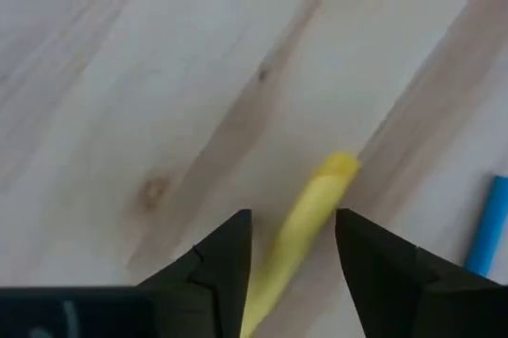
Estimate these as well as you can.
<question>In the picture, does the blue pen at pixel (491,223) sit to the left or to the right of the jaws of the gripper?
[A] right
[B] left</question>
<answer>A</answer>
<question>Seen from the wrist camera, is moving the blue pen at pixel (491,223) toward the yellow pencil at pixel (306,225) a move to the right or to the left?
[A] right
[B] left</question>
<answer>B</answer>
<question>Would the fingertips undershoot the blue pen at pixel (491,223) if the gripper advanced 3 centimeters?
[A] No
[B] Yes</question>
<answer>A</answer>
